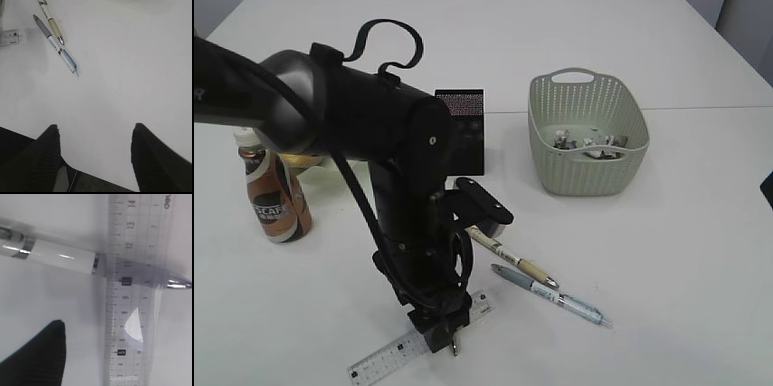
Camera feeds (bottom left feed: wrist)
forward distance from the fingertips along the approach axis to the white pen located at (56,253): 0.8 in
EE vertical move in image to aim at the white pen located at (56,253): up
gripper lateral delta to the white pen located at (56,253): 1.4 in left
